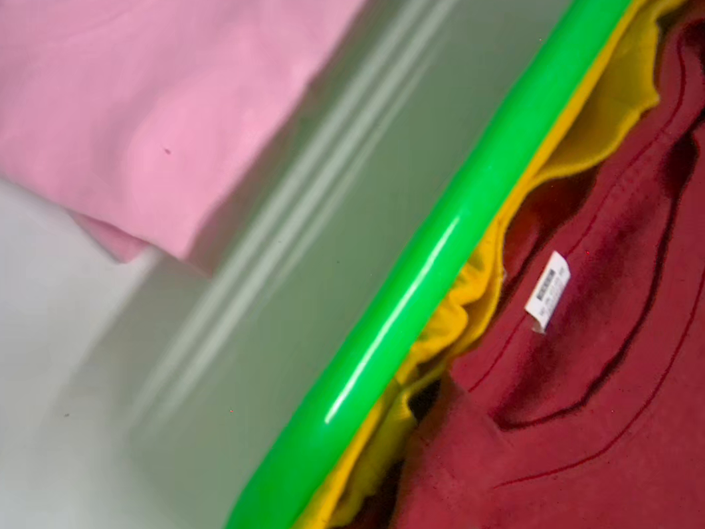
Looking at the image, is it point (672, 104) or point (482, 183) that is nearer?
point (482, 183)

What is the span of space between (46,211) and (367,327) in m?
0.166

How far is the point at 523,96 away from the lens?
13.9cm

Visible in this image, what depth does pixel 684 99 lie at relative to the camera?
0.786 feet

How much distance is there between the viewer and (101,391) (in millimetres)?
182

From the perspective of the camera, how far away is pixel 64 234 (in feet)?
0.611

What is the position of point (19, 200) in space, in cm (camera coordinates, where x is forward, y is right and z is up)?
(18.3, -15.7, 3.0)

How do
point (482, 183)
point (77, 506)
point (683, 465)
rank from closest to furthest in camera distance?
point (482, 183) < point (77, 506) < point (683, 465)

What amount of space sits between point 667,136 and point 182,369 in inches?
9.06

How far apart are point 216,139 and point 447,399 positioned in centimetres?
14.0

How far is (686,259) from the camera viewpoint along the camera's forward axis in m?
0.233

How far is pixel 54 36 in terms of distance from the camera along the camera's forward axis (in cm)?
18.6

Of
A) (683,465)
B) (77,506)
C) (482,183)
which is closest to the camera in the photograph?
(482,183)

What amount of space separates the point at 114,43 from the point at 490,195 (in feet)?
0.567

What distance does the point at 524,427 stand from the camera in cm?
19.9

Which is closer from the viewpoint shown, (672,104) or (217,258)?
(217,258)

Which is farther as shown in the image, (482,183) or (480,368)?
(480,368)

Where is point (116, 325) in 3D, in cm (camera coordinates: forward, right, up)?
(18.8, -11.0, -2.6)

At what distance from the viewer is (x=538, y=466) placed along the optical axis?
20.2 centimetres

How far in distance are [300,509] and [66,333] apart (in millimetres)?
140

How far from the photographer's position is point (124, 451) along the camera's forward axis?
0.181 metres

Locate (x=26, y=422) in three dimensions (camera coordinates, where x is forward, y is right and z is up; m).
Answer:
(0.171, -0.149, -0.068)

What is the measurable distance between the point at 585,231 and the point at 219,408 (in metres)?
0.174
